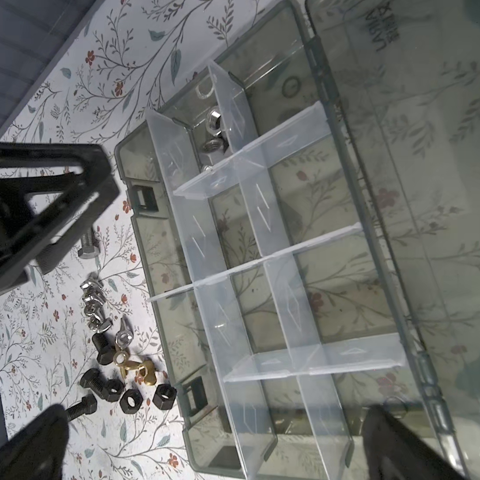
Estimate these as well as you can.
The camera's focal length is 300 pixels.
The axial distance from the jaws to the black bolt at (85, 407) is 8.7 inches.
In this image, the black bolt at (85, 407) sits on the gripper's left.
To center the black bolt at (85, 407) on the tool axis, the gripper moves 7.1 inches left and 11.1 inches down.
